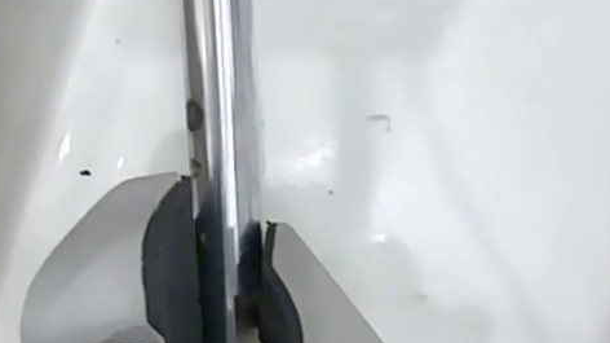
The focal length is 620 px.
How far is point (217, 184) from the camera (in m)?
0.121
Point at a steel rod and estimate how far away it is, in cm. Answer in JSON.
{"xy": [211, 42], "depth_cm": 11.4}
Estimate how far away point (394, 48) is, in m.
0.110
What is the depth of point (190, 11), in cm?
11.3
